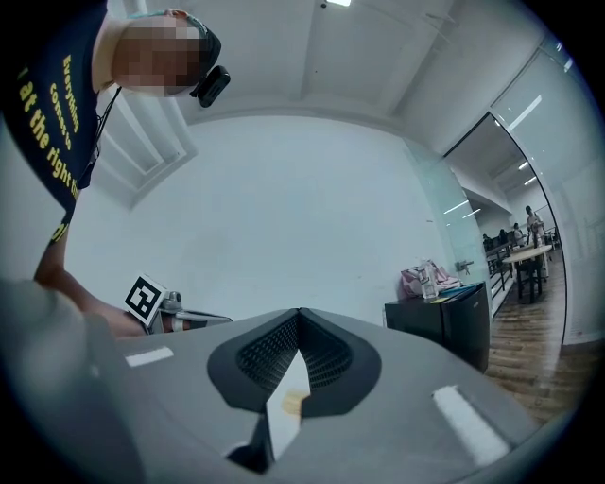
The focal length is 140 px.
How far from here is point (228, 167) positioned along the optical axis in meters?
0.84

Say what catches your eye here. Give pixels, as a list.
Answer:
- sponge (295, 404)

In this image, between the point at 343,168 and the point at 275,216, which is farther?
the point at 343,168

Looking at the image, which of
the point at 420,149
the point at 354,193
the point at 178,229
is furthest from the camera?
the point at 420,149

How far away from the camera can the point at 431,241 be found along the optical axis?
0.87 m

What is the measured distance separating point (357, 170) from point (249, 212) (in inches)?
32.49

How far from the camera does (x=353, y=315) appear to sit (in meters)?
0.67

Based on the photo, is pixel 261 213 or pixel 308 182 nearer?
pixel 261 213

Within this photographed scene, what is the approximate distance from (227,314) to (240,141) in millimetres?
1180

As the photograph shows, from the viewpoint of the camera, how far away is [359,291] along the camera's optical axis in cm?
70.6

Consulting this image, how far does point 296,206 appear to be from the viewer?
809mm

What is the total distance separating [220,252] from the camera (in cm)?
67.9

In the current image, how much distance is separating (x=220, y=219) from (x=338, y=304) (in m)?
0.78

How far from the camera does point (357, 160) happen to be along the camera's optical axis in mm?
1003

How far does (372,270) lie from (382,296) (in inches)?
6.20

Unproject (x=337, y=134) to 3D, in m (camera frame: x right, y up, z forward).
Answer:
(0.318, 0.932, 1.082)

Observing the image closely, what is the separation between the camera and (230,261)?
674 millimetres

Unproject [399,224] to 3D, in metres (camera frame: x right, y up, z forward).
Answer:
(0.677, 0.103, 0.868)
